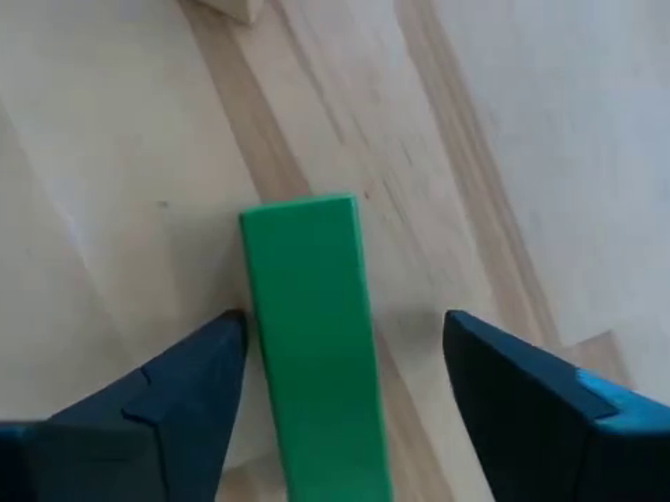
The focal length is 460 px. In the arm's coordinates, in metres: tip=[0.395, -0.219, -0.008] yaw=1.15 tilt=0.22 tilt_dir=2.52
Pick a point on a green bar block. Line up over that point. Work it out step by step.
Green bar block: pixel (311, 335)
Where the gripper would land: (349, 329)
Offset right in the picture ≈ -0.010 m
Offset up in the picture ≈ 0.004 m
Picture right, in the arm's axes = (cos(yaw), sin(yaw)) = (cos(1.15), sin(1.15)) = (0.408, 0.913)
Picture up, in the arm's axes = (-sin(yaw), cos(yaw)) = (-0.913, 0.408)
Move = offset right × picture right + offset up × picture up = -0.010 × (0.408, 0.913) + 0.004 × (-0.913, 0.408) = (-0.008, -0.007) m
Target = tip + move = (0.395, -0.219) + (-0.008, -0.007) = (0.387, -0.226) m
Distance to move = √((-0.008)² + (-0.007)²) = 0.011 m
Lined up already (within 0.02 m)? 0.011 < 0.02, so yes
